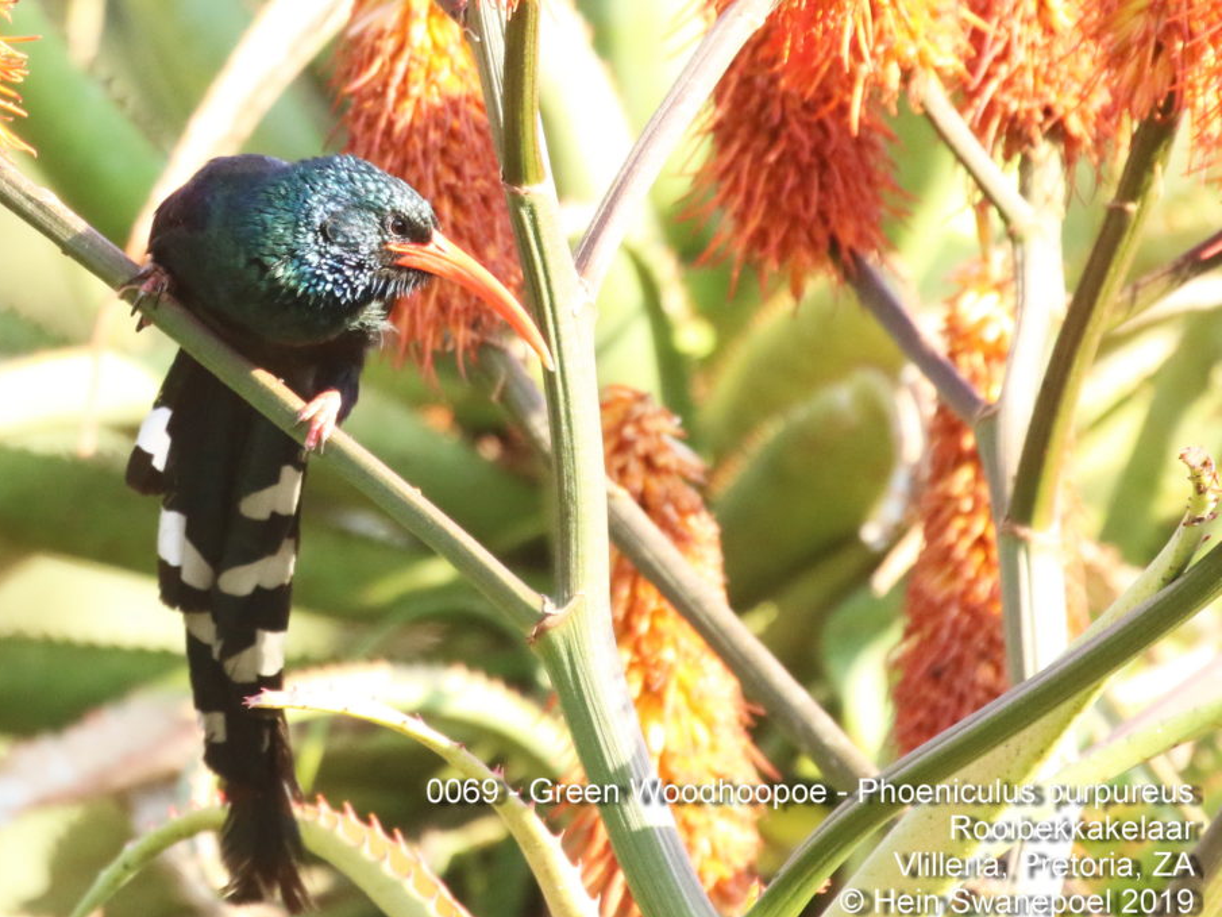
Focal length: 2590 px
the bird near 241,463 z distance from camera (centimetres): 95.0
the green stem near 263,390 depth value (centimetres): 71.9
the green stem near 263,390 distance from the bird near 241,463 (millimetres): 234
